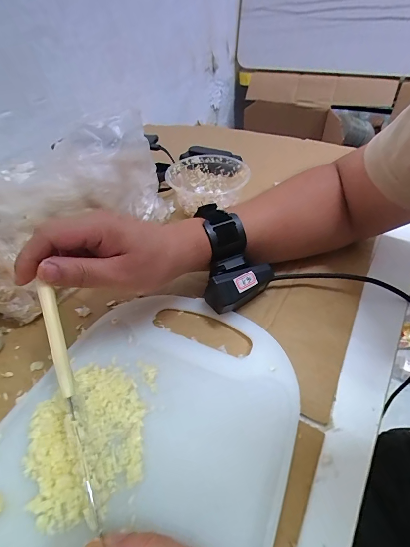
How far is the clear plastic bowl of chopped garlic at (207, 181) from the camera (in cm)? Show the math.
Edge pixels: (165, 176), (250, 175)
Physical size: about 12.0 cm
Size in pixels = sqrt((250 - 165)^2 + (176 - 175)^2) = 85 px
Focal length: about 310 px
Distance = focal length * physical size / size in pixels = 310 * 12.0 / 85 = 43.8 cm
